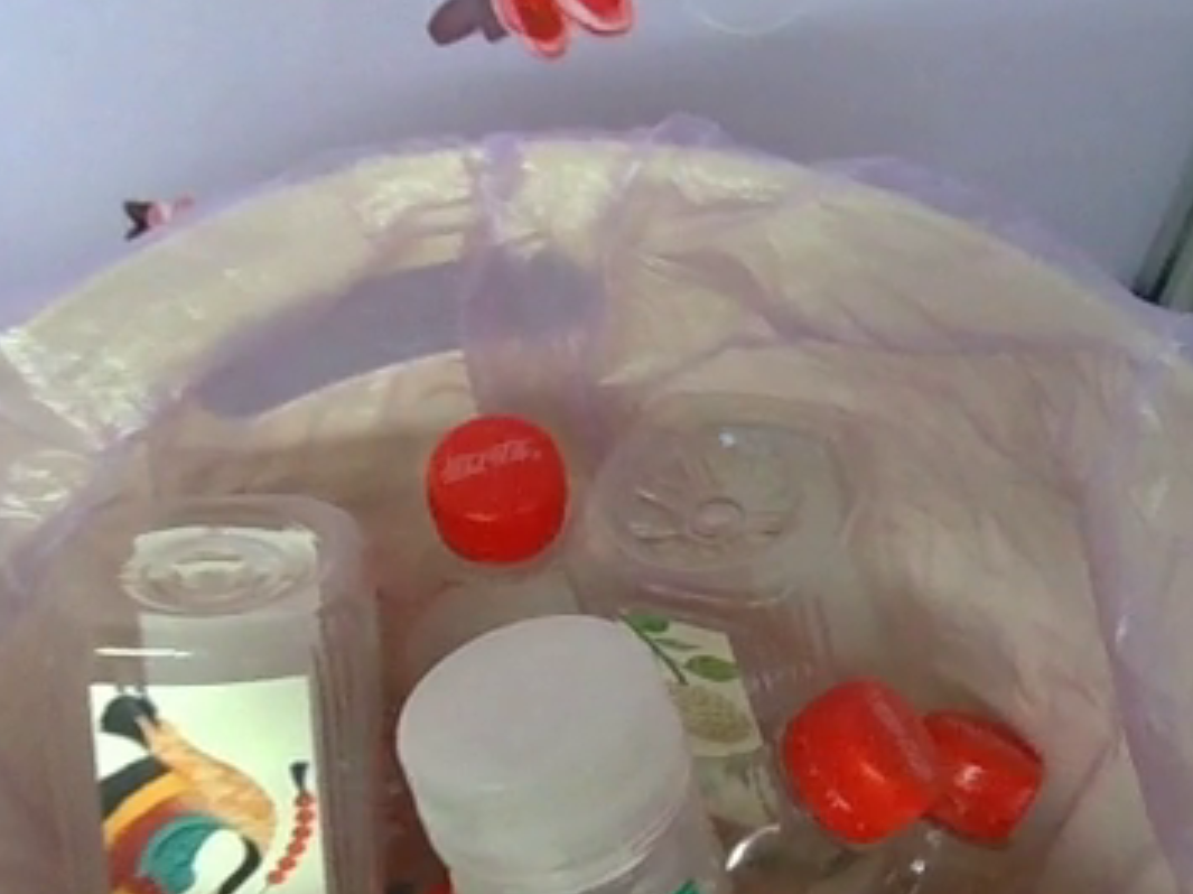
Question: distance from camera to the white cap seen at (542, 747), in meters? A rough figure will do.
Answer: 0.18

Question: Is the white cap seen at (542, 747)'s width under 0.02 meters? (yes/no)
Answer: No

